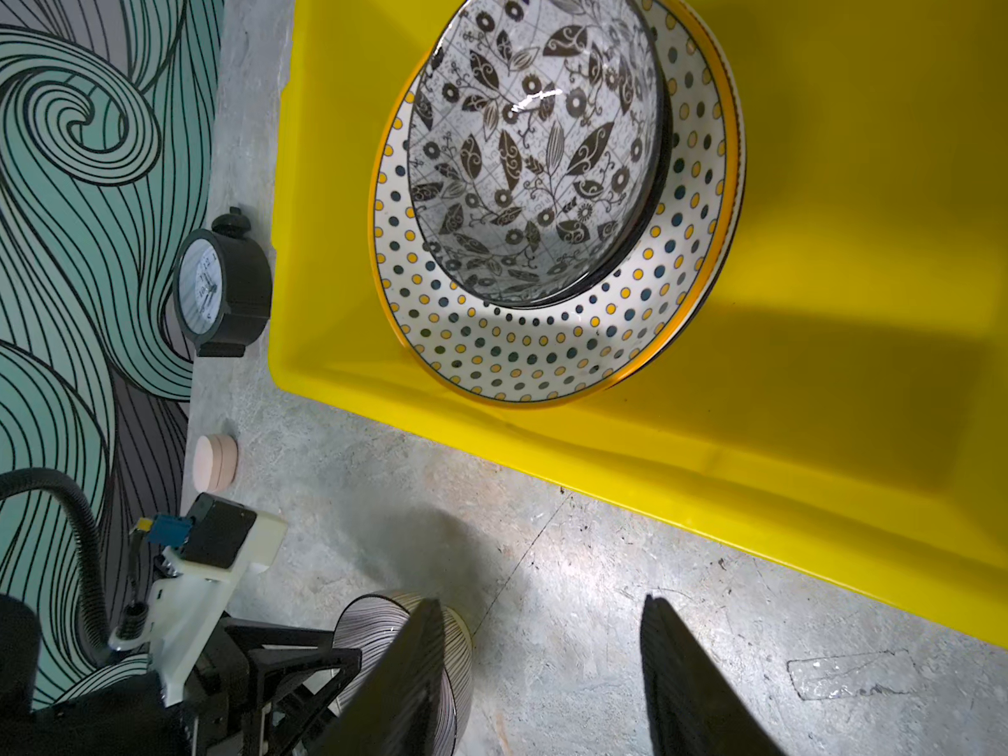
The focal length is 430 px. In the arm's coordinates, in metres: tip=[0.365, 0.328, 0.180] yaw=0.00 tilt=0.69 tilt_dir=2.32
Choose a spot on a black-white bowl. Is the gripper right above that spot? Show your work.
Black-white bowl: pixel (533, 166)
Spot straight below the gripper: (682, 476)
Offset right in the image ≈ -0.060 m
Offset up in the image ≈ 0.151 m
Image right, in the arm's axes = (cos(yaw), sin(yaw)) = (cos(0.00), sin(0.00)) = (1.000, 0.000)
Image up, in the arm's axes = (-sin(yaw), cos(yaw)) = (0.000, 1.000)
Move = offset right × image right + offset up × image up = -0.060 × (1.000, 0.000) + 0.151 × (0.000, 1.000) = (-0.060, 0.151) m
New position = tip + move = (0.365, 0.328) + (-0.060, 0.151) = (0.305, 0.479) m
Length of the move = √((-0.060)² + 0.151²) = 0.162 m
Lined up (within 0.02 m)? 0.162 ≥ 0.02, so no
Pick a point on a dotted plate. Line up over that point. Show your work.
Dotted plate: pixel (507, 357)
Spot straight below the gripper: (682, 476)
Offset right in the image ≈ -0.089 m
Offset up in the image ≈ 0.062 m
Image right, in the arm's axes = (cos(yaw), sin(yaw)) = (cos(0.00), sin(0.00)) = (1.000, 0.000)
Image up, in the arm's axes = (-sin(yaw), cos(yaw)) = (0.000, 1.000)
Move = offset right × image right + offset up × image up = -0.089 × (1.000, 0.000) + 0.062 × (0.000, 1.000) = (-0.089, 0.062) m
New position = tip + move = (0.365, 0.328) + (-0.089, 0.062) = (0.276, 0.390) m
Length of the move = √((-0.089)² + 0.062²) = 0.108 m
Lined up before moving (within 0.02 m)? 0.108 ≥ 0.02, so no
